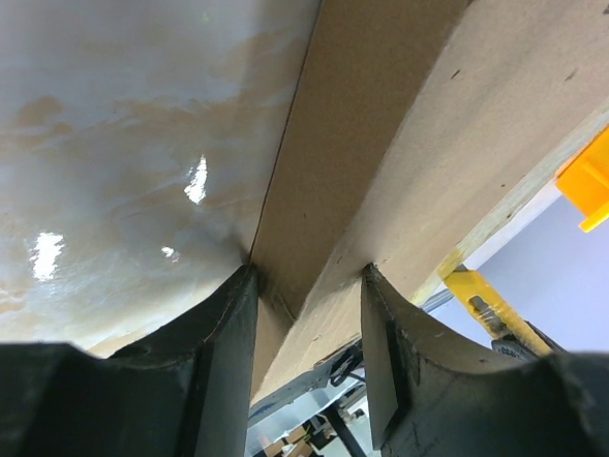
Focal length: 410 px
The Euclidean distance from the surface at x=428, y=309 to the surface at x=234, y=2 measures 739 mm.
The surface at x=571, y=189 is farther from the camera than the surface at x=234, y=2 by 361 mm.
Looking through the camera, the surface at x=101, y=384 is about 42 mm away.
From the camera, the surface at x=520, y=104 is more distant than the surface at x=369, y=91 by 22 mm.
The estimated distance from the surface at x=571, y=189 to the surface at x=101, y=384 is 498 mm.
